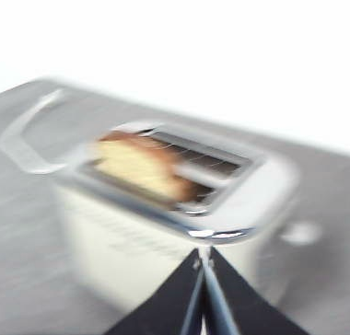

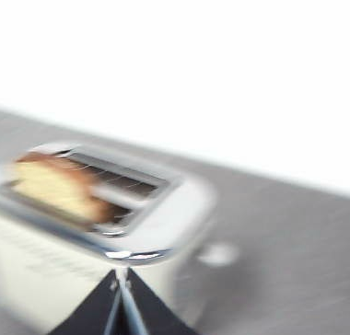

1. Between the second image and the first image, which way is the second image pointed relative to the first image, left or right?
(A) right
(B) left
A
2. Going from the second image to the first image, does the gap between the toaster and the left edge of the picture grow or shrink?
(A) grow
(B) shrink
A
